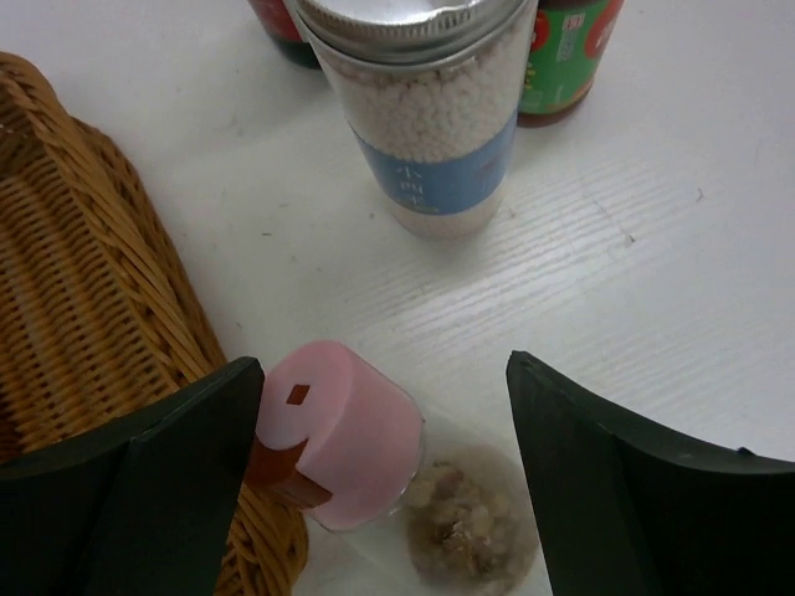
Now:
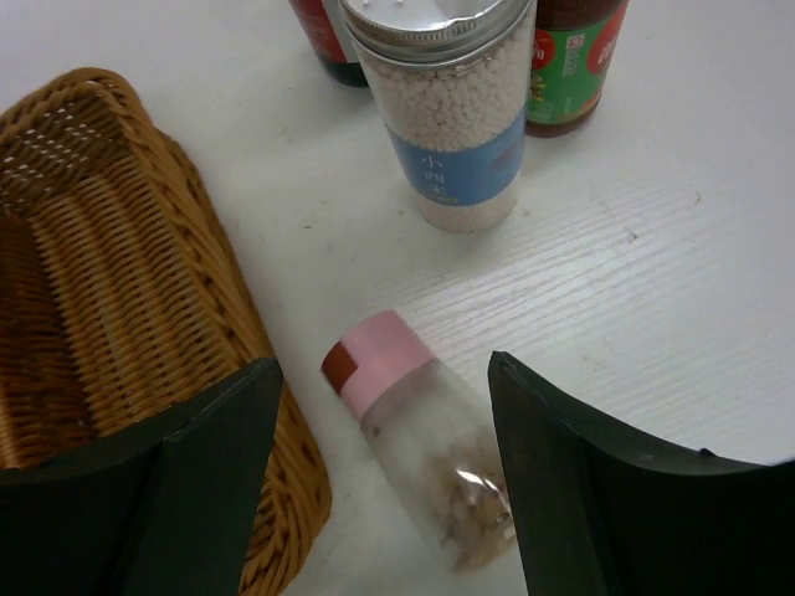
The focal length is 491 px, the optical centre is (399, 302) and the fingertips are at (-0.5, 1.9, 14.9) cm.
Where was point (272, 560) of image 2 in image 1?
out of view
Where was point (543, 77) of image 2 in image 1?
[533, 63]
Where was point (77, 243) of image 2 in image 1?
out of view
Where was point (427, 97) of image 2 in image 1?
[405, 104]
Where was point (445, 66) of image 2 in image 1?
[428, 68]
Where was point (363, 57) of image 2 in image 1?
[321, 55]
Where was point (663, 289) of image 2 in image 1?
[664, 298]
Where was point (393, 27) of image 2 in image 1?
[360, 20]
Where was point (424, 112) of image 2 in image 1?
[400, 120]
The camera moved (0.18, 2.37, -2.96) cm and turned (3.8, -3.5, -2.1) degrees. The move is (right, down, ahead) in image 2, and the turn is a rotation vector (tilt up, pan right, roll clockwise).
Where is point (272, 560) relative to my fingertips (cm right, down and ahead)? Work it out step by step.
Same point in image 1: out of view, so can't triangulate
Depth by eye ≈ 19.3 cm
Right of the camera ≈ -5.1 cm
Down from the camera ≈ 10.3 cm
From the fingertips = (right, down, depth) - fingertips = (-5.1, 10.3, 19.3) - (-0.5, 1.9, 14.9) = (-4.6, 8.4, 4.4) cm
Between the fingers? no
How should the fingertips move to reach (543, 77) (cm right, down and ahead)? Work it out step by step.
Same point in image 1: (533, 63)
Lens distortion: small
Without the rotation = (533, 63) rotated by (-3.8, 3.5, 2.1) degrees = (569, 103)
Disparity in x = 569 - 543 = 26 px
Pixels from centre = 569 - 399 = 170 px
Depth = (focal length * move right - pixels from centre * move ahead) / disparity = (491 * 0.18 - 170 * (-2.96)) / 26 = (88.38 - (-503.2)) / 26 = 591.58 / 26 = 22.8 cm
Right of the camera = (x - centre x) * depth / focal length = (543 - 399) * 22.8 / 491 = 6.7 cm
Down from the camera = (y - centre y) * depth / focal length = (77 - 302) * 22.8 / 491 = -10.4 cm
From the fingertips = (right, down, depth) - fingertips = (6.7, -10.4, 22.8) - (-0.5, 1.9, 14.9) = (7.2, -12.3, 7.9) cm
Between the fingers? no
